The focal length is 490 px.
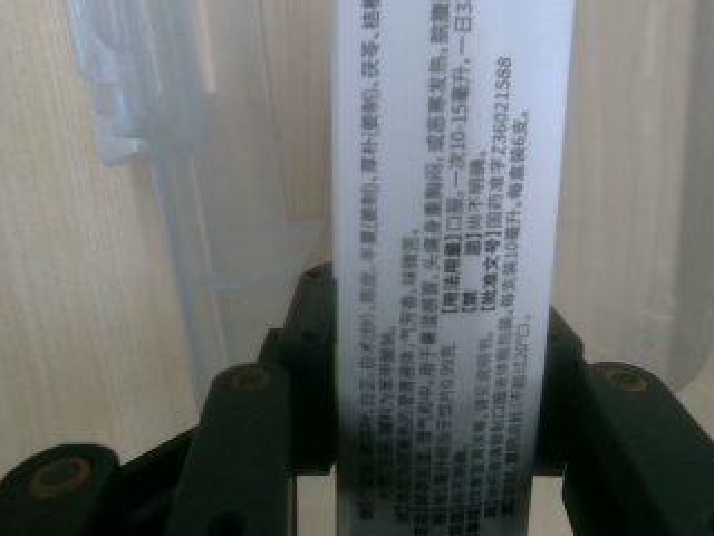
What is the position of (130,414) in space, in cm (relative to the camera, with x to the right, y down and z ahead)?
(-10.3, 6.6, 22.0)

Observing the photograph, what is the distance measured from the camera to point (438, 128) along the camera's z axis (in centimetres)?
6.2

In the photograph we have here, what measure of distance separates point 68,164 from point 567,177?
0.20 meters

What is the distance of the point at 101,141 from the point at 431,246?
0.569ft

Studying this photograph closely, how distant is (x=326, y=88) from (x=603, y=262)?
0.14 meters

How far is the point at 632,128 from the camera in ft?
0.63

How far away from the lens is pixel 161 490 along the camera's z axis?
0.07m

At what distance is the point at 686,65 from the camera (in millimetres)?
188

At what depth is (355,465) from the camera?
72 millimetres

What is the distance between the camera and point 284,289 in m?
0.21

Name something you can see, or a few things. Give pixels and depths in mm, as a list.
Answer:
- box [442, 257]: 65 mm

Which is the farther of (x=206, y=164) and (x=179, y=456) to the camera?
(x=206, y=164)

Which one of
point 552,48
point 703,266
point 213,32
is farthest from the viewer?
point 703,266

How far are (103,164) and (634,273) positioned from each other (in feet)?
0.74

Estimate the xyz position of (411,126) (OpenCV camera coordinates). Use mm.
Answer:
(7, -18, 62)

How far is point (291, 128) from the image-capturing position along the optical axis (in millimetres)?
191

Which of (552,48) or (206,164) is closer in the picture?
(552,48)

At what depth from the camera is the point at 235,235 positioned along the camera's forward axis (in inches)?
7.93
